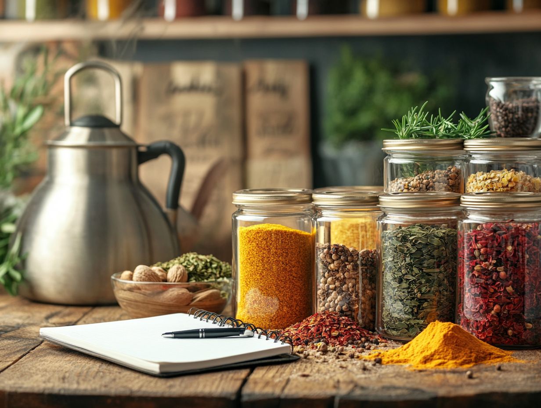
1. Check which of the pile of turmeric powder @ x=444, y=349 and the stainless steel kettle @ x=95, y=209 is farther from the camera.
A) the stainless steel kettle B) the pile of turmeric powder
A) the stainless steel kettle
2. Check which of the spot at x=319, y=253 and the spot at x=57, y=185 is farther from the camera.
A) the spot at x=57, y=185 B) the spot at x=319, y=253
A) the spot at x=57, y=185
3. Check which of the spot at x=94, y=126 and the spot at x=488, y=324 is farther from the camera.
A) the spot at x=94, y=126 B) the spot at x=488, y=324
A) the spot at x=94, y=126
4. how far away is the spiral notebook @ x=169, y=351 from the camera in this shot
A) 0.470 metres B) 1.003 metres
B) 1.003 metres
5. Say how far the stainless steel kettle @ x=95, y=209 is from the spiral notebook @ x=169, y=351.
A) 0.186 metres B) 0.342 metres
B) 0.342 metres
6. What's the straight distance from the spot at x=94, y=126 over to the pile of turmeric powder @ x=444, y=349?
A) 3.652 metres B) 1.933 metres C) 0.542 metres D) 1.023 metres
C) 0.542 metres
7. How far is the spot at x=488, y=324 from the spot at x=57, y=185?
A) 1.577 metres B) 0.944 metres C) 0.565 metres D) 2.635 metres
C) 0.565 metres
